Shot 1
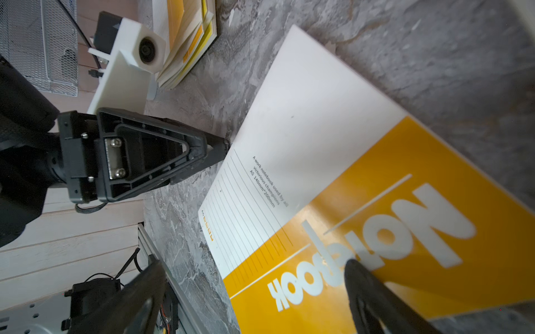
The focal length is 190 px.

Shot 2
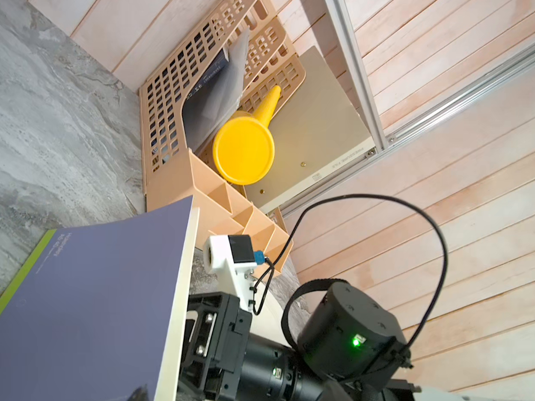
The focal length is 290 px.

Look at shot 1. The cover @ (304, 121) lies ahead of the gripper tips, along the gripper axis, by 5 centimeters.
